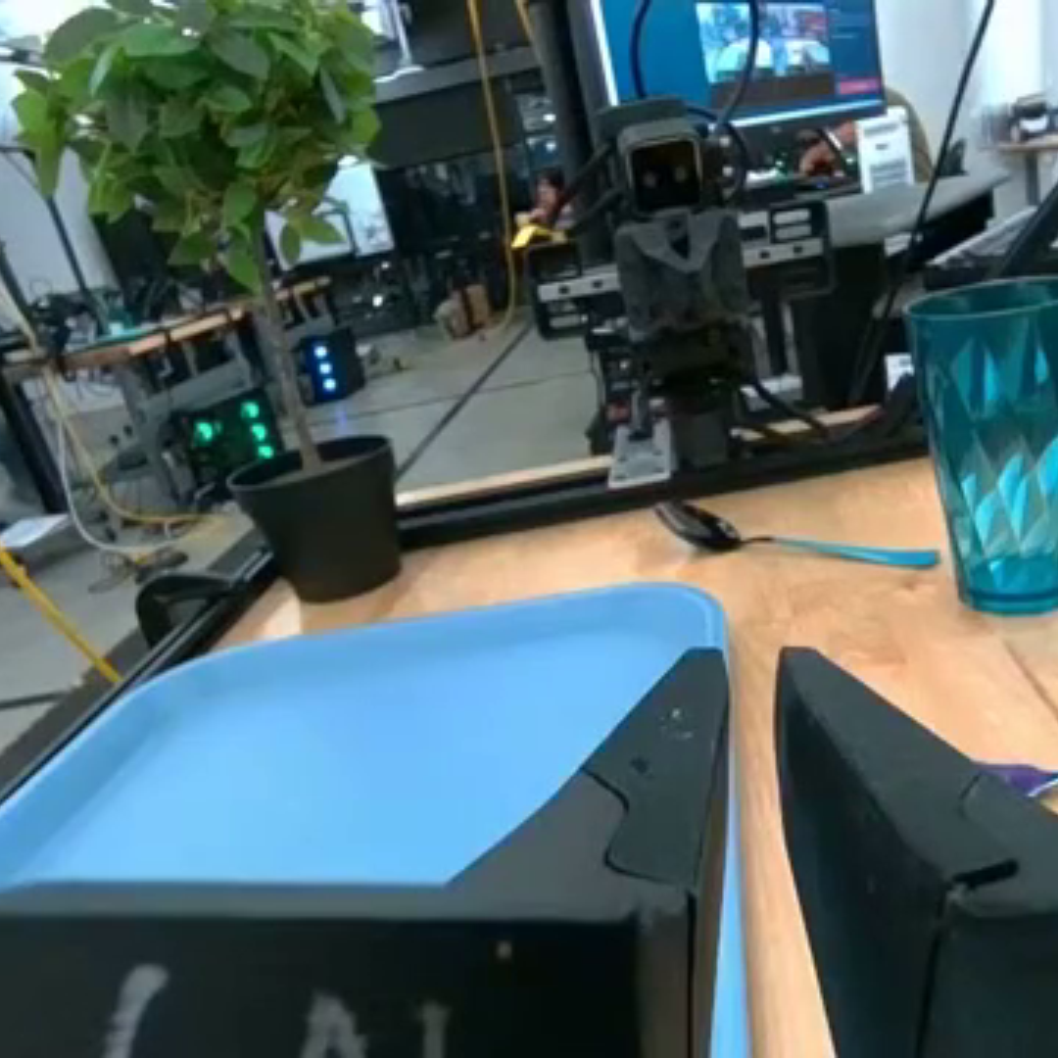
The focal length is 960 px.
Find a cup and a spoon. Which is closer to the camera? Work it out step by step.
Cup: pixel (1000, 333), depth ≈ 42.9 cm
Spoon: pixel (689, 518), depth ≈ 65.3 cm
Depths: 42.9 < 65.3
Closer to the camera: cup
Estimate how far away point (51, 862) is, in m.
0.441
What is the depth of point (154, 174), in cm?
59.0
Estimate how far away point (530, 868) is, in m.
0.060
